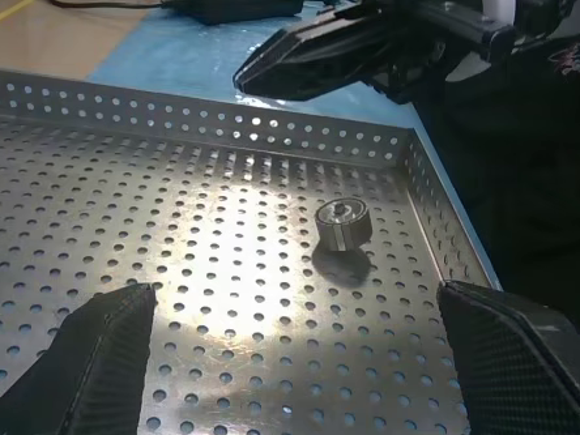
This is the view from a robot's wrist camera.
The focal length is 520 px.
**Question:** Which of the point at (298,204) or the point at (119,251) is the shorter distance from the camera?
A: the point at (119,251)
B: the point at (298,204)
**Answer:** A

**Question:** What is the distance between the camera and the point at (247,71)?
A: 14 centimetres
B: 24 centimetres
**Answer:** B

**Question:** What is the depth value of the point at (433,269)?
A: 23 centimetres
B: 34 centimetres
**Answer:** B

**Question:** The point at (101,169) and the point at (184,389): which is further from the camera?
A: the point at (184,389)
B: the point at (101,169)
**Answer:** B

